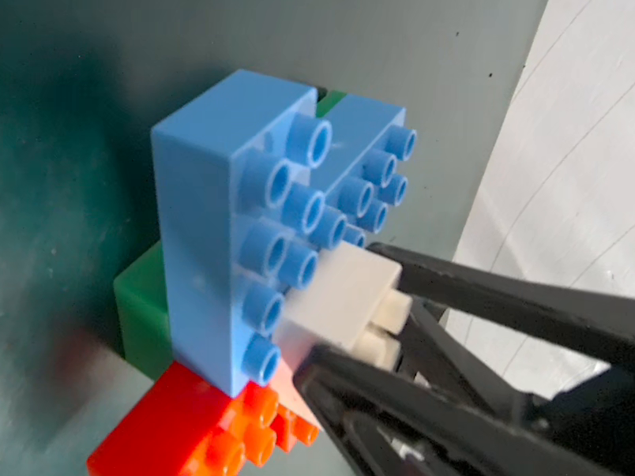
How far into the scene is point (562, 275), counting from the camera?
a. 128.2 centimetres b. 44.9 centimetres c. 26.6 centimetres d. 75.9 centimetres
d
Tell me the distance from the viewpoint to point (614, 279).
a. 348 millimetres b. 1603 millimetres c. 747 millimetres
c
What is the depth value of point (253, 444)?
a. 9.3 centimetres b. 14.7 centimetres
b
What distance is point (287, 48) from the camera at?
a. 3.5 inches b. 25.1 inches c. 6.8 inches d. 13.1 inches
c
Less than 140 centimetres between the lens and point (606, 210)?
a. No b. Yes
b
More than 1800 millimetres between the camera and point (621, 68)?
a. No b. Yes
a
